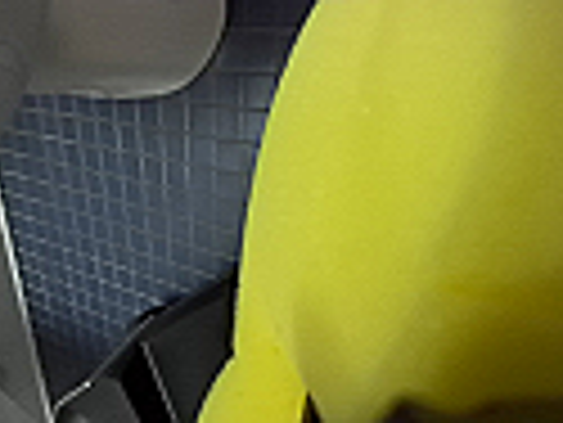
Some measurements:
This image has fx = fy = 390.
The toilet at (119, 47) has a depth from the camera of 0.44 meters.
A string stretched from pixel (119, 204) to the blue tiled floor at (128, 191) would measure 0.04 meters.
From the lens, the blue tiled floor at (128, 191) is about 0.74 meters away.
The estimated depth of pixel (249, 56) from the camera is 0.54 meters.
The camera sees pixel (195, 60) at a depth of 0.56 meters.
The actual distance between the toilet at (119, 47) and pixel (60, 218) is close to 0.56 meters.
